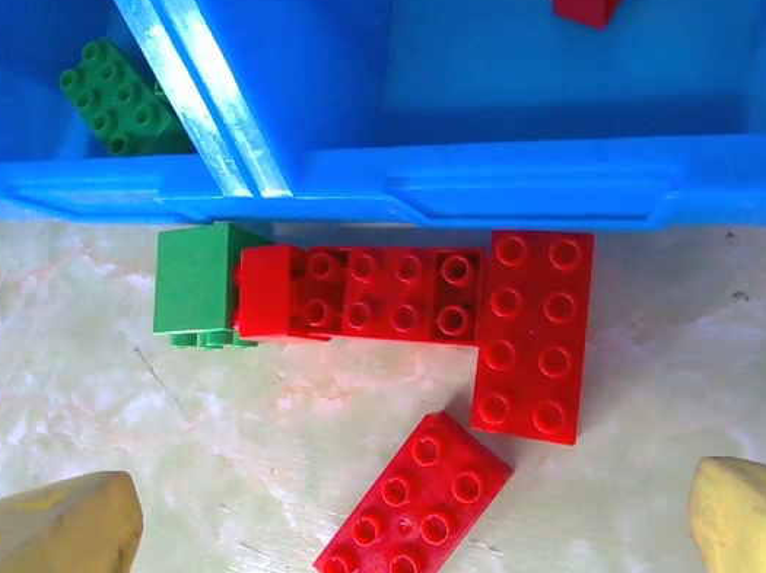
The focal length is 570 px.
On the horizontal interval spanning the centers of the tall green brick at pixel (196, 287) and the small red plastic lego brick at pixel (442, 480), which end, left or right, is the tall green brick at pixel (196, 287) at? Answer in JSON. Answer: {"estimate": "left"}
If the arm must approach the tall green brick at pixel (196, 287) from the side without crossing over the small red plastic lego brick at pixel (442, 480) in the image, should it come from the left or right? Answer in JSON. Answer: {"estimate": "left"}
